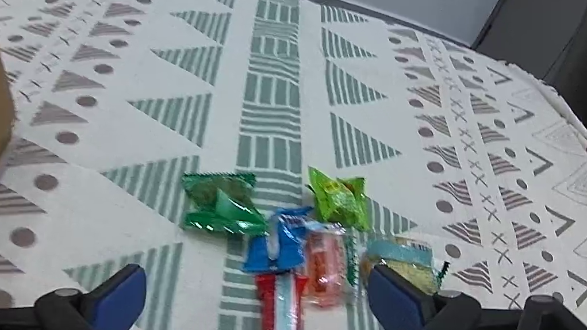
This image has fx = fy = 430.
With respect to the lime green pouch located at (340, 200), does the patterned cloth located at (148, 84) appear down or up in the frame?
Answer: Up.
In which horizontal direction must the patterned cloth located at (148, 84) be translated to be centred in the frame?
Answer: Right.
Is the orange translucent pack located at (324, 265) more than 6 cm wide from edge to edge? Write 1 for yes and 0 for no.
Answer: 0
Compared to the dark green crinkled pouch located at (222, 203), is the orange translucent pack located at (324, 265) down or up on screen?
Answer: Down.
When the blue pouch located at (280, 245) is moved to the patterned cloth located at (148, 84), does it go right or left in the photo?
Answer: Left.
To put the dark green crinkled pouch located at (222, 203) where the lime green pouch located at (340, 200) is, should it go right or left in the photo?
Answer: Right.
Please state how far the blue pouch located at (280, 245) has to travel left/right, up/down and forward/back, in directions relative to the camera, to get to the orange translucent pack located at (324, 265). Round it.
Answer: Right by 3 cm; down by 1 cm; forward by 0 cm.
